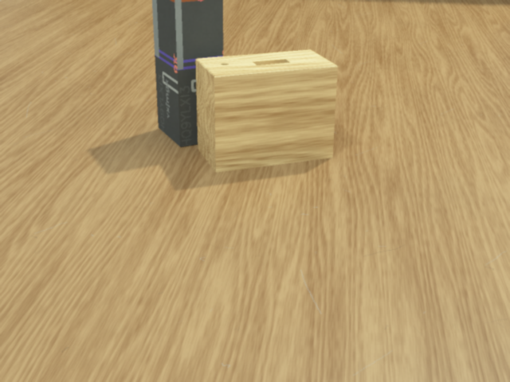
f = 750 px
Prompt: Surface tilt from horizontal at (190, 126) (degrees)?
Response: 90

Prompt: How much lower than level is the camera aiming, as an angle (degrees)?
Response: 25

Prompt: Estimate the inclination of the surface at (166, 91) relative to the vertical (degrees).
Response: 0

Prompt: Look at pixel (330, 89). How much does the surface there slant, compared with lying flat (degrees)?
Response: 90

